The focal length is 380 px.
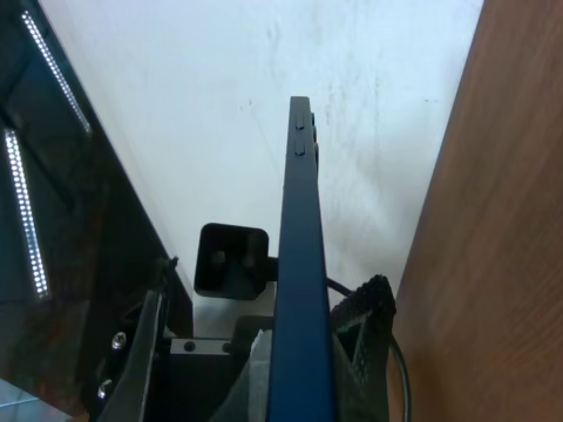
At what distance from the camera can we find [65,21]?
31.8cm

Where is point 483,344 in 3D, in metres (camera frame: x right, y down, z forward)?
(0.242, 0.160, 0.437)

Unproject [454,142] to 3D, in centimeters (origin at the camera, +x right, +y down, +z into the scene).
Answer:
(20.5, -8.1, 43.7)

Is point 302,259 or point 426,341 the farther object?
point 426,341

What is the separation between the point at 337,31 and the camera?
0.351m

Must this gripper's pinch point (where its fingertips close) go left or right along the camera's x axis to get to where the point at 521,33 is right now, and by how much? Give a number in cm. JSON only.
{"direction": "right", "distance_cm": 19.4}

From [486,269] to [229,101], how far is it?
0.333 m

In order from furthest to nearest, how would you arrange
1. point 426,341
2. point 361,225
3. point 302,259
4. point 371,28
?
point 426,341 > point 361,225 > point 371,28 > point 302,259

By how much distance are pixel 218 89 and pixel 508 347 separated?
404 millimetres

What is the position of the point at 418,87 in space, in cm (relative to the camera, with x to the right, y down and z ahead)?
(15.0, -13.5, 40.5)

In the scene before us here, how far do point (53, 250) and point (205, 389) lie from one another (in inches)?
76.68

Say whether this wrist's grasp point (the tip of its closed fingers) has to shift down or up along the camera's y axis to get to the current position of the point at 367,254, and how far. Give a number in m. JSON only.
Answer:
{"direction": "down", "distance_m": 0.040}

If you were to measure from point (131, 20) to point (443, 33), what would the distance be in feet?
0.945

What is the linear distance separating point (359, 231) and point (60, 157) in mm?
1762

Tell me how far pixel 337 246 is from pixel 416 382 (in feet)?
1.097

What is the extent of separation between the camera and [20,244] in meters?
1.814

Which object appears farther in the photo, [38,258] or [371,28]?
[38,258]

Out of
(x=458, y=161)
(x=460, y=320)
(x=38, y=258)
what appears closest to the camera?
(x=458, y=161)

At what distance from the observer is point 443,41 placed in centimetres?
37.0

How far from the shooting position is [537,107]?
0.972ft

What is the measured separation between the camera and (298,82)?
0.385m

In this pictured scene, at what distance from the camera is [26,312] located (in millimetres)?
1791

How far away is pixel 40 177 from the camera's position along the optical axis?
6.016 ft

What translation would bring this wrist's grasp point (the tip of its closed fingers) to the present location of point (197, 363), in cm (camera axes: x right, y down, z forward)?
(-4.9, 4.4, 10.3)

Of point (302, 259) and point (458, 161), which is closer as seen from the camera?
point (302, 259)

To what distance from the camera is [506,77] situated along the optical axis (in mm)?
329

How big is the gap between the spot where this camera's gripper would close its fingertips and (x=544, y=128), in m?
0.304
